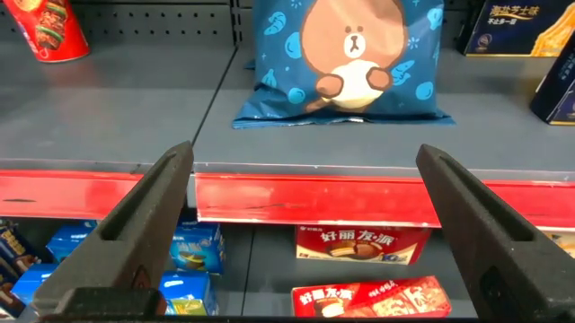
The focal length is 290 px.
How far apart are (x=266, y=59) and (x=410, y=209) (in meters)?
0.18

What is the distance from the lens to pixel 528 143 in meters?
0.27

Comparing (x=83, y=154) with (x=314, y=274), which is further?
(x=314, y=274)

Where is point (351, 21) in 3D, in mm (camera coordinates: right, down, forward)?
(58, -122, 257)

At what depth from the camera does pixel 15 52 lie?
0.42 metres

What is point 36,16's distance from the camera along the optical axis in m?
0.37

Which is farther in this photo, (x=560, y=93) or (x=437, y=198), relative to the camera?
(x=560, y=93)

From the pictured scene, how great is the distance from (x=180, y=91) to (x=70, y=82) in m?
0.14

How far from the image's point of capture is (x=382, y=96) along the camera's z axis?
289mm

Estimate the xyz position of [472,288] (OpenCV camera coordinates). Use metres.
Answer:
(0.055, 0.038, 0.087)

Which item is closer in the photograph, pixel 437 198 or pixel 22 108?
pixel 437 198

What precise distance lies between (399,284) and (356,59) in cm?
40.1

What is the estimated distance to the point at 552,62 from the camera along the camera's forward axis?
0.43m

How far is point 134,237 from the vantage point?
7.6 centimetres

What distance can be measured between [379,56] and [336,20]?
5.2 cm

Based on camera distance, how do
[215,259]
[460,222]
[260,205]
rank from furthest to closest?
1. [215,259]
2. [260,205]
3. [460,222]

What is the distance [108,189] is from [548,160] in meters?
0.38

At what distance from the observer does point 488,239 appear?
0.08m

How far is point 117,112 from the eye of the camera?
1.010 ft

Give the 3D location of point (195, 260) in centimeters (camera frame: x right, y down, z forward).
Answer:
(-17.7, 19.5, 57.9)

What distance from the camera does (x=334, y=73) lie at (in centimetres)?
27.1

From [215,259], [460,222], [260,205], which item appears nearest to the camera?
[460,222]

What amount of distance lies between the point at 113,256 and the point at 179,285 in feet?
1.51
